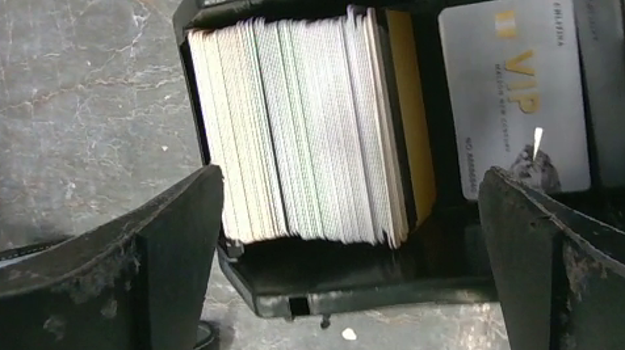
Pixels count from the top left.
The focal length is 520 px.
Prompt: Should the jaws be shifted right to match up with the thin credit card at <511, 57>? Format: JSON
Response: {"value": true}

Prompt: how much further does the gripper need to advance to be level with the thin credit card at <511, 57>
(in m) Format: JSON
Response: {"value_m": 0.078}

